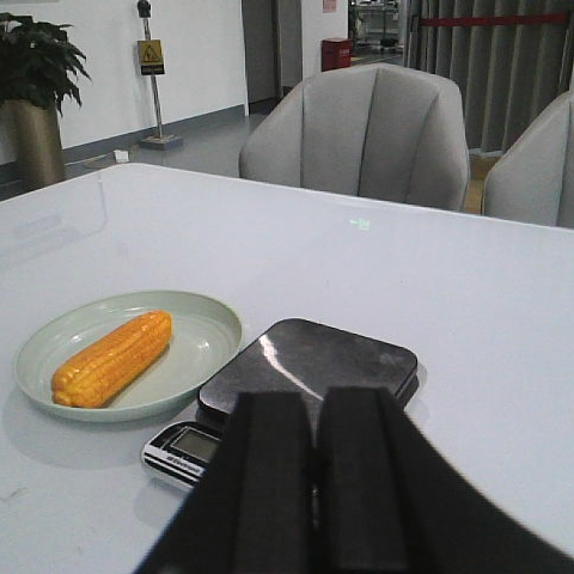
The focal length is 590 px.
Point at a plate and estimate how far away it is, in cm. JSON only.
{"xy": [206, 340], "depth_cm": 56.5}
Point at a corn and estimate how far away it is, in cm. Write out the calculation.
Position in the image: (108, 365)
Edges: (58, 403), (170, 318)
Size in the image = √((170 - 58)² + (403 - 318)²) = 141 px
Real size ≈ 12.4 cm
Distance from the camera = focal length · real size / size in the image = 590 · 12.4 / 141 = 51.9 cm
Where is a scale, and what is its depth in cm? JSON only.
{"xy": [307, 358], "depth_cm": 48.1}
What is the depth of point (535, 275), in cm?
69.5
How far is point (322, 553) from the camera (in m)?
0.082
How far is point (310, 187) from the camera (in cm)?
128.1
